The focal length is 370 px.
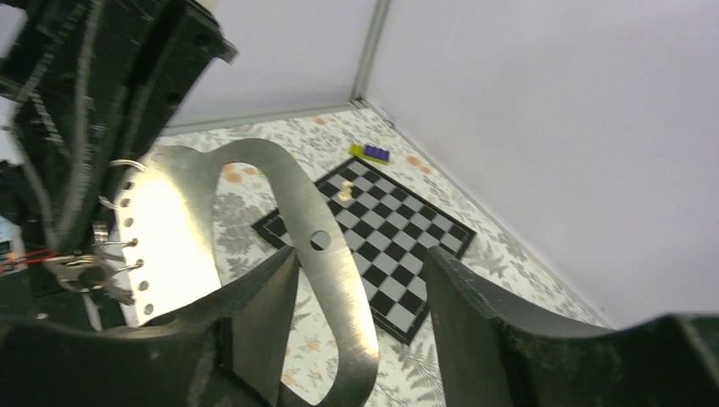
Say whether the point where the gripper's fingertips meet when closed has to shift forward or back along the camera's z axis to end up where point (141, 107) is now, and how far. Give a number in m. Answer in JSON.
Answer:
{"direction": "forward", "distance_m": 0.020}

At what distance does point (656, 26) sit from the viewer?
0.546 m

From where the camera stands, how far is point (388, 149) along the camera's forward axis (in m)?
0.915

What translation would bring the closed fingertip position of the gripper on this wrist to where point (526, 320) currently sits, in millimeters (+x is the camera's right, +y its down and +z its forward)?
(34, 5, -76)

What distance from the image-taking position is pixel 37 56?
0.176m

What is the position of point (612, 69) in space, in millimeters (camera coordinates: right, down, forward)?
(414, -230, 601)

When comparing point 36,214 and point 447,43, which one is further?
point 447,43

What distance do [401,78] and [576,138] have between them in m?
0.465

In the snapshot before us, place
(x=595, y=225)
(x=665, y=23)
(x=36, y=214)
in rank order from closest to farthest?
(x=36, y=214) < (x=665, y=23) < (x=595, y=225)

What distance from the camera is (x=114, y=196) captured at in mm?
162

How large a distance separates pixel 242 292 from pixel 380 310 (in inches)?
19.18

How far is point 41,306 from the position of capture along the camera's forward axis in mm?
447

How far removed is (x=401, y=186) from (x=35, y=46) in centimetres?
66.1

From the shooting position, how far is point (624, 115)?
1.983 feet

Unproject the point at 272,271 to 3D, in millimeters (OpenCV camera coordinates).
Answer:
(-28, 19, 112)

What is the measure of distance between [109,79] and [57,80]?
3.4 centimetres

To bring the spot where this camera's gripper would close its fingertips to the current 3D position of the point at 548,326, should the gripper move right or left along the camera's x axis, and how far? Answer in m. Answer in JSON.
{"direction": "right", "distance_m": 0.036}

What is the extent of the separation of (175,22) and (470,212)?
0.741 meters

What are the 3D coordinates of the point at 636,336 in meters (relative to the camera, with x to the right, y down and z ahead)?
(0.029, 0.014, 0.039)

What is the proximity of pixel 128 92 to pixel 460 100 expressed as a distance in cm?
77.9

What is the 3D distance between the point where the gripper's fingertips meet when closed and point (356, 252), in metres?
0.482

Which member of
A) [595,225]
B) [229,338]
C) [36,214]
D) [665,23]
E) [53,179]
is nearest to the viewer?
[229,338]

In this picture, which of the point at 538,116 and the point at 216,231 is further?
the point at 538,116

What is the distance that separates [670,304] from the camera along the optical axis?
62.7cm

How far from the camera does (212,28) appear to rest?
17.8 centimetres

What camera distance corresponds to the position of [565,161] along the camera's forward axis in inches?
27.51

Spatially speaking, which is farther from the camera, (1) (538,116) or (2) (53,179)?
(1) (538,116)
